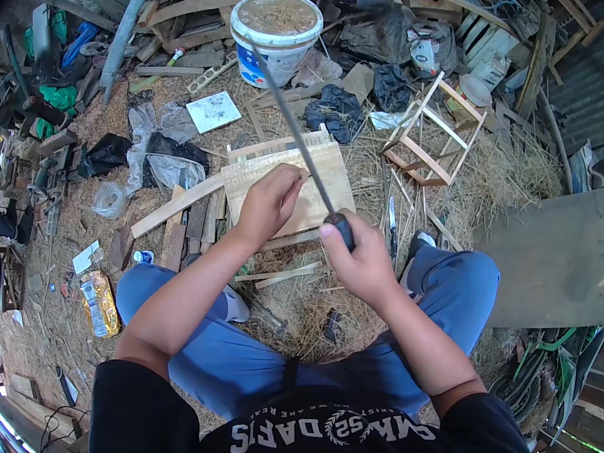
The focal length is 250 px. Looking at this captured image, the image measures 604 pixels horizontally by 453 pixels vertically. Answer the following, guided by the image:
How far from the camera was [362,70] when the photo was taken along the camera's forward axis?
0.88 meters

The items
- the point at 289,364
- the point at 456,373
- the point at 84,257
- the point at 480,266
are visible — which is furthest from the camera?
the point at 84,257

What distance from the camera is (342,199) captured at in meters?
0.57

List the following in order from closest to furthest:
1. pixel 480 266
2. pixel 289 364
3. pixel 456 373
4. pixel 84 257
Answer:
1. pixel 456 373
2. pixel 480 266
3. pixel 289 364
4. pixel 84 257

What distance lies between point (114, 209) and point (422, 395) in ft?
3.53

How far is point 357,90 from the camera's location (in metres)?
0.87

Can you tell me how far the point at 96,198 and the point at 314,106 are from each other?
936 mm

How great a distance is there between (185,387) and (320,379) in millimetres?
262

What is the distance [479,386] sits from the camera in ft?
0.83

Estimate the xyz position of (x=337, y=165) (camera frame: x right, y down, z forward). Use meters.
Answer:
(0.083, -0.145, 0.568)

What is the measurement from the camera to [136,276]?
1.166 ft

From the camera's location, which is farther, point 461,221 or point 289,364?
point 461,221

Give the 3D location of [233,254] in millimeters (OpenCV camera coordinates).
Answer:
(-103, 42, 358)

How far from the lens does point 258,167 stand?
0.56m

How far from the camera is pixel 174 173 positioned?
2.676ft

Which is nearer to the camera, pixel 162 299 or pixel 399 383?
pixel 162 299

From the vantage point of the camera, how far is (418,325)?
28.9 centimetres

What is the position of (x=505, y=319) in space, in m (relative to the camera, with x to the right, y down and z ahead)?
(0.832, 0.377, 0.697)

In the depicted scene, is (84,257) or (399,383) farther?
(84,257)

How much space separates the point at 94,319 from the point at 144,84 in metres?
1.07

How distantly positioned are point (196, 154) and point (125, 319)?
2.132 feet

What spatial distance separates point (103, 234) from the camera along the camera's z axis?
30.92 inches

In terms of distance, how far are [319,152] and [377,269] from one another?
1.215 ft
